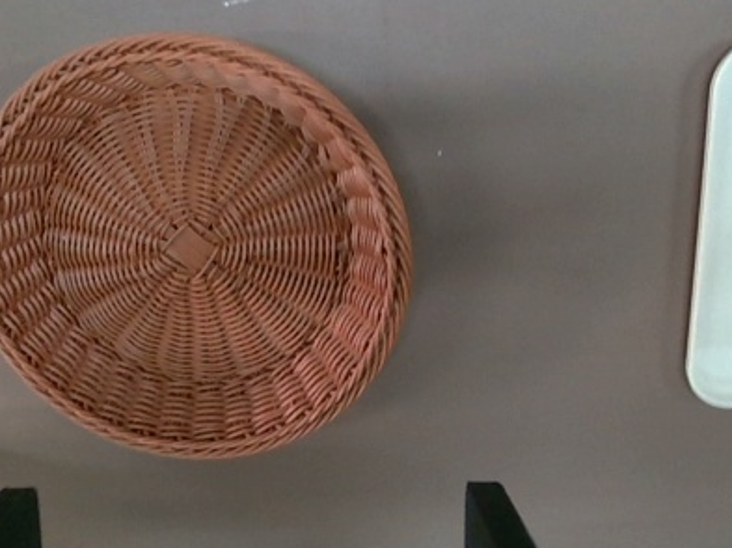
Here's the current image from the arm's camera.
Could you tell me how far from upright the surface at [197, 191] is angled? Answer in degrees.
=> 89°
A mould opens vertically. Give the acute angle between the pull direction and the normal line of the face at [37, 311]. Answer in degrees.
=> 60°
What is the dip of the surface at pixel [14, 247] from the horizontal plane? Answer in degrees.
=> 60°
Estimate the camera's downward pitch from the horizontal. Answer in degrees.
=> 69°
